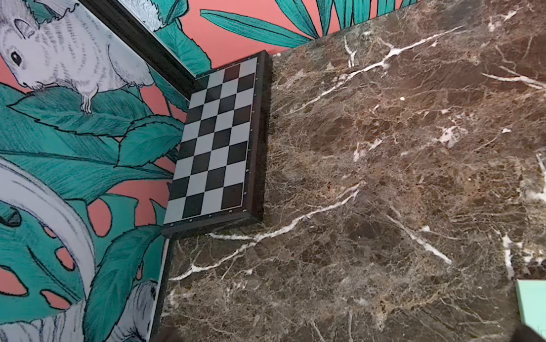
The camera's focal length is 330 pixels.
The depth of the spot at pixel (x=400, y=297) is 327 millimeters.
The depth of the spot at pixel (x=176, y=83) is 685 millimeters.
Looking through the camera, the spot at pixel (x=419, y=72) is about 432 millimeters away.
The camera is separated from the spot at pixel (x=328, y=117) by 482 millimeters.
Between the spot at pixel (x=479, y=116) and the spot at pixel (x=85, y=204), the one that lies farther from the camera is the spot at pixel (x=85, y=204).
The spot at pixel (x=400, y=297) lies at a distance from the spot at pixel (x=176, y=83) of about 549 millimeters.
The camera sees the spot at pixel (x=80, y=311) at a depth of 468 millimeters.
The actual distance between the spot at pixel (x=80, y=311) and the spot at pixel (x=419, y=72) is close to 517 millimeters.
